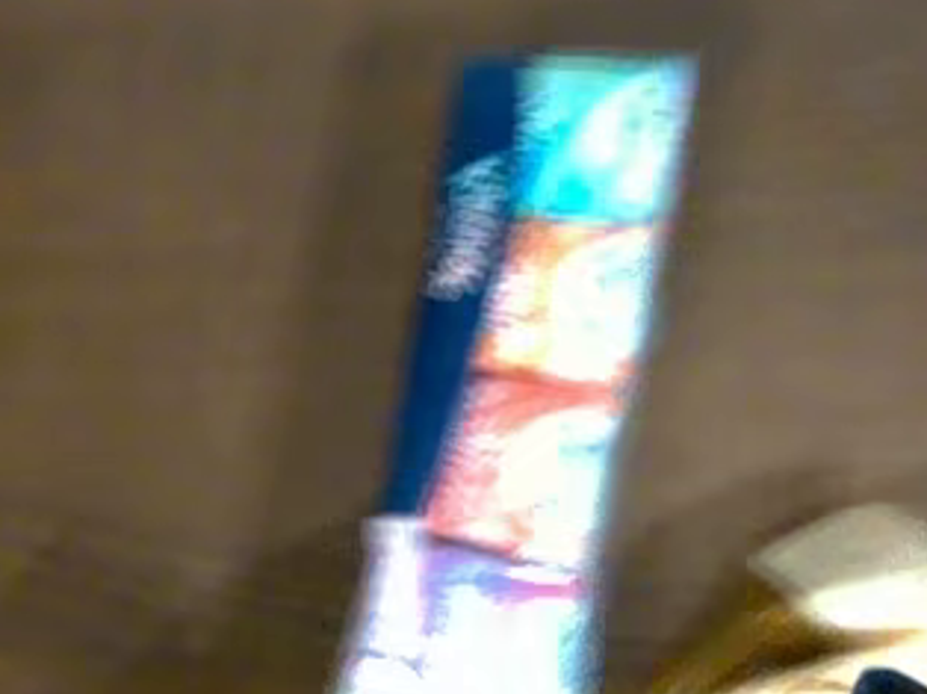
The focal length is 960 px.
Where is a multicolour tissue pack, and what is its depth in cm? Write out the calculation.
Location: (464, 677)
Opposite edges: (394, 452), (609, 489)
Size in pixels = √((609 − 394)² + (489 − 452)²) = 218 px
Real size ≈ 6.6 cm
Distance = focal length × real size / size in pixels = 960 × 6.6 / 218 = 29.1 cm
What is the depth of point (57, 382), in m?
0.40
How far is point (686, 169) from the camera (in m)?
0.36
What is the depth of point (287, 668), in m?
0.36
